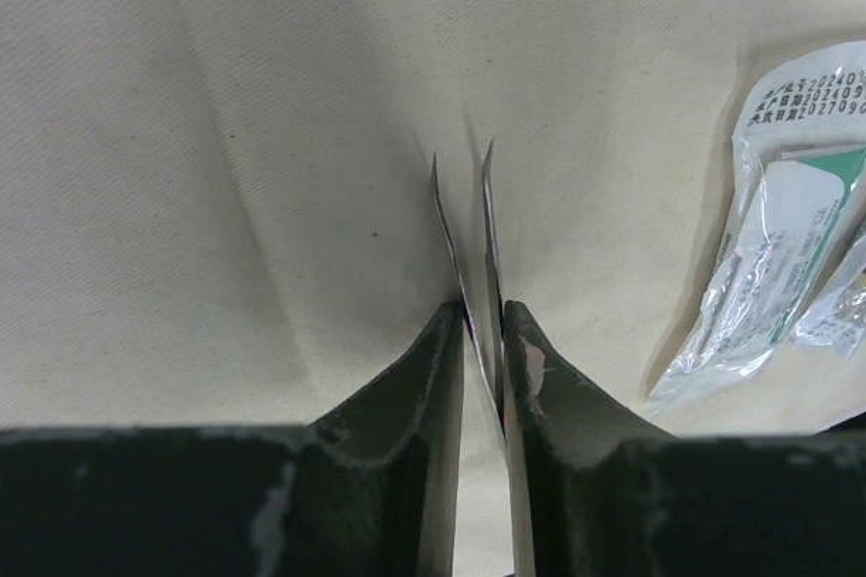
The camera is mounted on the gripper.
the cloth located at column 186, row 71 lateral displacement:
left by 4 cm
